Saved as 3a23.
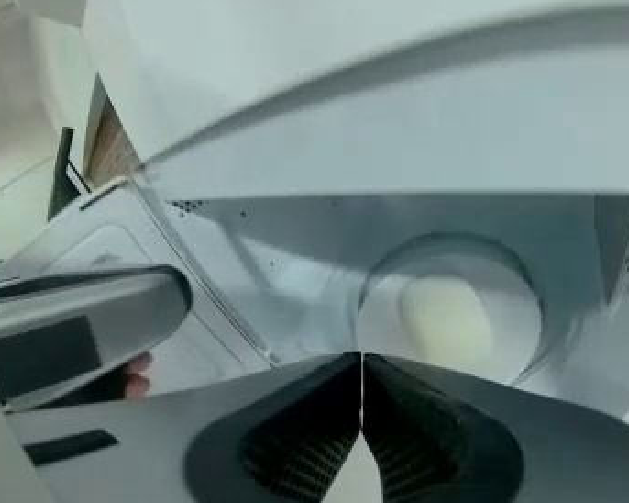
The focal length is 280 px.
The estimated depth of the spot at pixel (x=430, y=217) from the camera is 33.0 centimetres.
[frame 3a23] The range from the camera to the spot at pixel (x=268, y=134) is 7.8 centimetres.
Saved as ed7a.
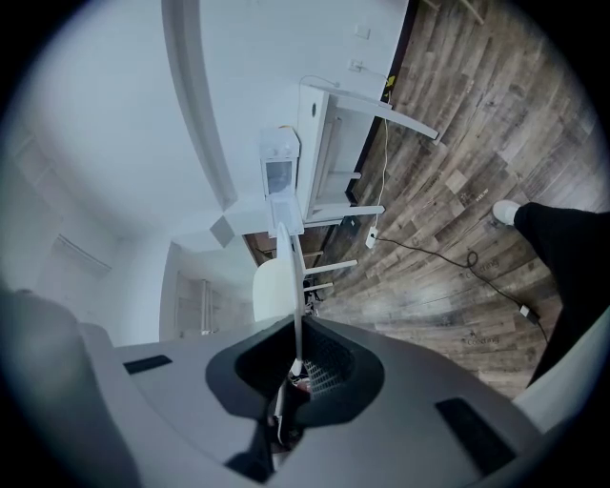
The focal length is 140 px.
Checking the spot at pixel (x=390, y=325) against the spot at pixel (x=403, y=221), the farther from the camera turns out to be the spot at pixel (x=390, y=325).
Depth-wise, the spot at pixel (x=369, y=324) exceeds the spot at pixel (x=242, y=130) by 73.6 centimetres.
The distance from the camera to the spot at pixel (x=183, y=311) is 224.7 centimetres.
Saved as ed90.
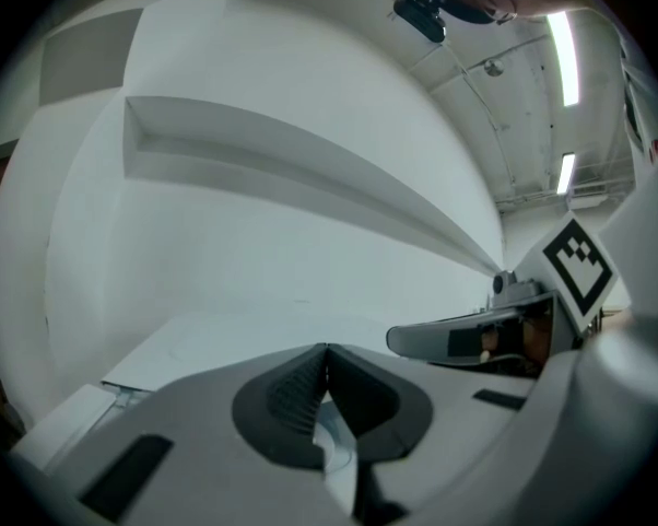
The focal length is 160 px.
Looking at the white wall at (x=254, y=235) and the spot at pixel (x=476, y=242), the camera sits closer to the white wall at (x=254, y=235).
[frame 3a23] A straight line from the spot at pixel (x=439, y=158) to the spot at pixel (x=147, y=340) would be 12.8 centimetres long.
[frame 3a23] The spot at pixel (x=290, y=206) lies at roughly 30.2 centimetres from the camera.
